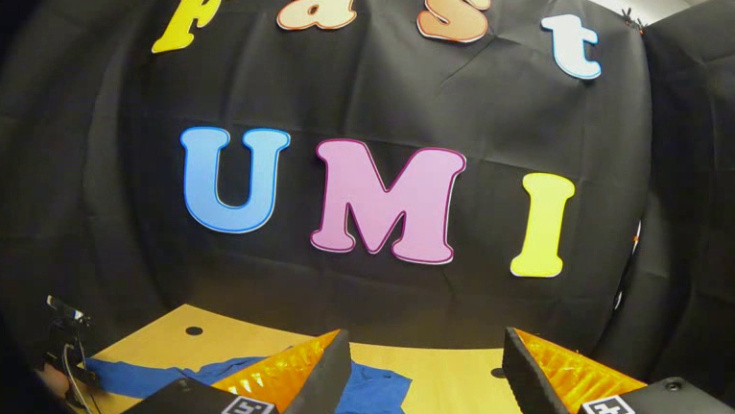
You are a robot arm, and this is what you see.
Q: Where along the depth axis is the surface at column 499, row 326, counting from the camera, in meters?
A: 0.733 meters
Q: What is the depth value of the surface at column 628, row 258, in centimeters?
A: 67.5 centimeters
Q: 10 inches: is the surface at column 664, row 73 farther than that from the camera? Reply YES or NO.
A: YES
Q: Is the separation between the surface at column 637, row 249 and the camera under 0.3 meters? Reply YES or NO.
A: NO
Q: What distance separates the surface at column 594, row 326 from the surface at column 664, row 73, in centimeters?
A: 101.8 centimeters
